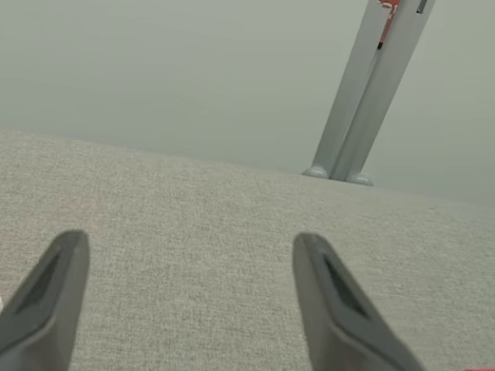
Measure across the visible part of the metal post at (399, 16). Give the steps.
Real size: about 8.0 cm
Opposite edges: (366, 4), (425, 26)
Size in pixels = sqrt((425 - 366)^2 + (26 - 4)^2) = 63 px
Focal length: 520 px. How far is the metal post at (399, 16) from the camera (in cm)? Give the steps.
Depth = focal length * real size / size in pixels = 520 * 8.0 / 63 = 66.0 cm
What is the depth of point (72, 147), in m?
0.403
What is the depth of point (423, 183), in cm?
75.1
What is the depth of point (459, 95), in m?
0.678
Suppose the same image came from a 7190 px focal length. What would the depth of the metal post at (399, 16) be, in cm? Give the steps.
Depth = focal length * real size / size in pixels = 7190 * 8.0 / 63 = 913.0 cm
